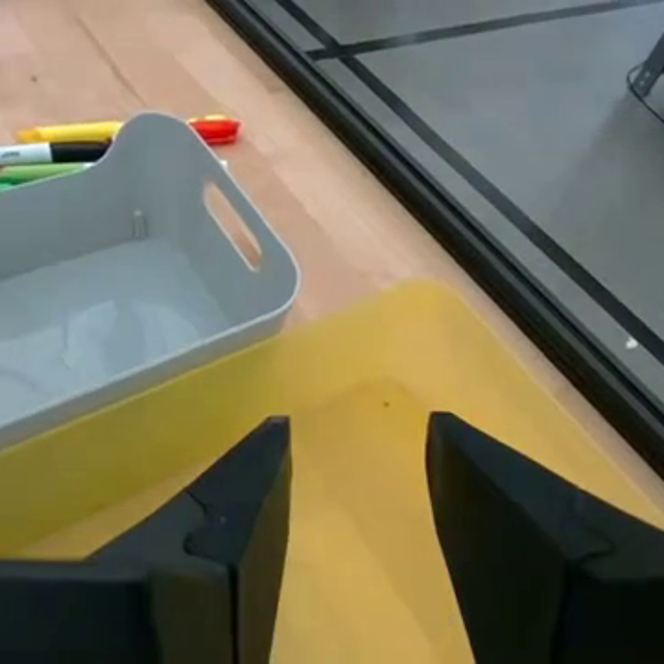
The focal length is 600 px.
Query: Is the orange marker at pixel (x=216, y=128) lost if only the right half of the frame is kept?
Result: yes
Query: After turning this image 90 degrees to the right, is the orange marker at pixel (x=216, y=128) in the bottom or top half?
Result: top
